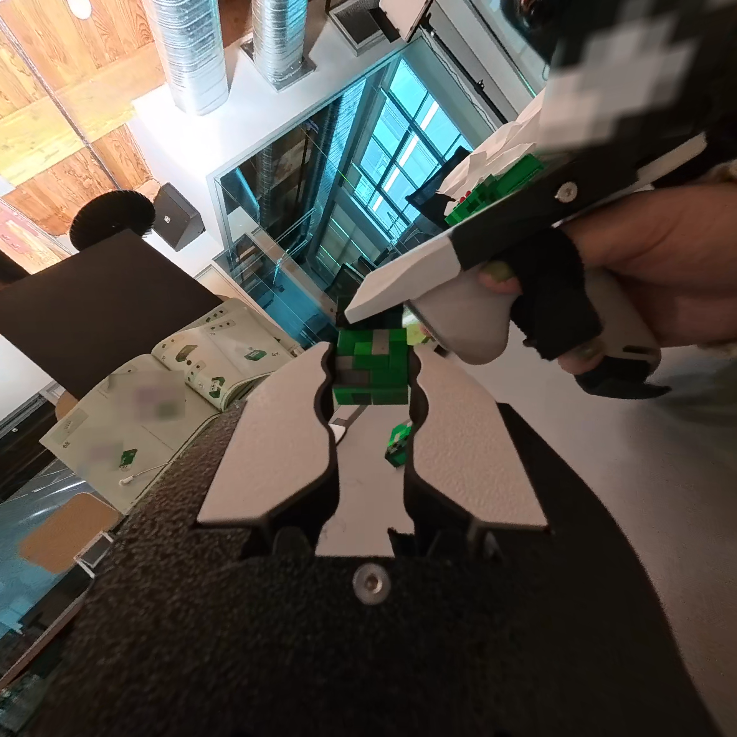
Identify the one closer to the camera: the point at (484, 133) or the grey table at (598, 458).
Pretty sure it's the grey table at (598, 458).
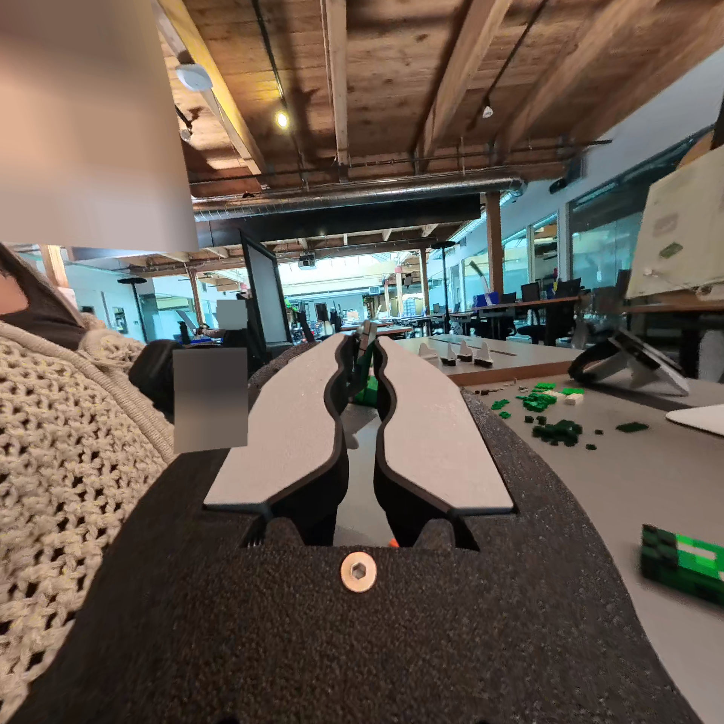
Identify the one closer to the camera: the knit sweater at (59, 450) or the built green block at (681, 564).
Pretty sure it's the knit sweater.
